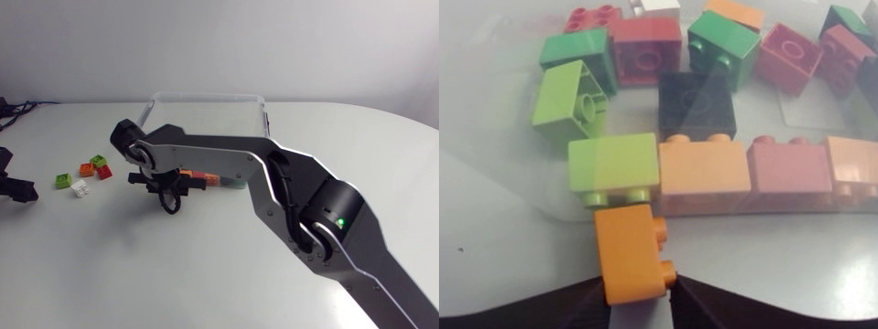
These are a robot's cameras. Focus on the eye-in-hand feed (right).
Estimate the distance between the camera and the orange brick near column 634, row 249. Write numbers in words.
Four inches.

